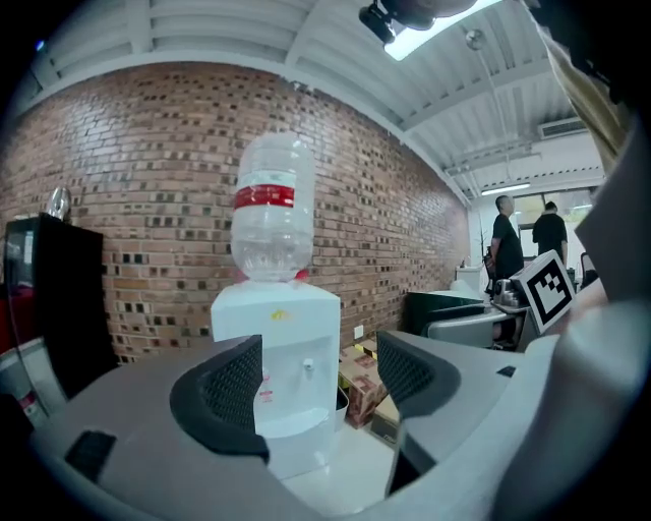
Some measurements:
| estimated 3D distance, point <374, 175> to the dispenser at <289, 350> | 143.5cm |
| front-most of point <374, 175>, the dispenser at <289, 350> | the dispenser at <289, 350> |
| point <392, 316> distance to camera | 133.5cm |
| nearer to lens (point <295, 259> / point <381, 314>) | point <295, 259> |
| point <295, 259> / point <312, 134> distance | 104.4cm |
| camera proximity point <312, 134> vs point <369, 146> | point <312, 134> |
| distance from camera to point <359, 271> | 112.2cm |
